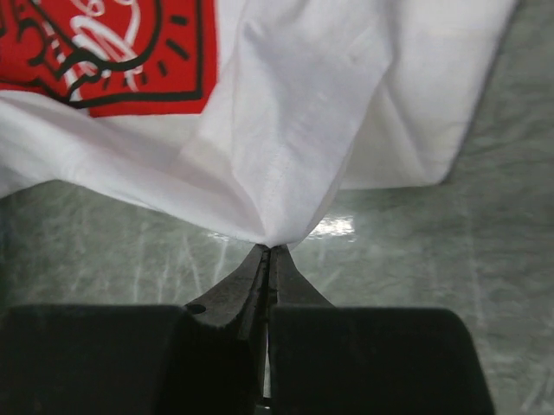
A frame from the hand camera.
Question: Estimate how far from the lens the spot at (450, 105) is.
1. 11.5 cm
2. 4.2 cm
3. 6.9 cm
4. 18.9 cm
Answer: 4

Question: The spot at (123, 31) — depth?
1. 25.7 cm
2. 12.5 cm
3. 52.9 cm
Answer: 1

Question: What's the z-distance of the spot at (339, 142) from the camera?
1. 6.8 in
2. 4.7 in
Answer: 1

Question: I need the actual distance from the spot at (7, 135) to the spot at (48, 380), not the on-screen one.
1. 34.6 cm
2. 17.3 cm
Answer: 1

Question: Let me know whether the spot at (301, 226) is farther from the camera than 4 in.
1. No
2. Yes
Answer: 2

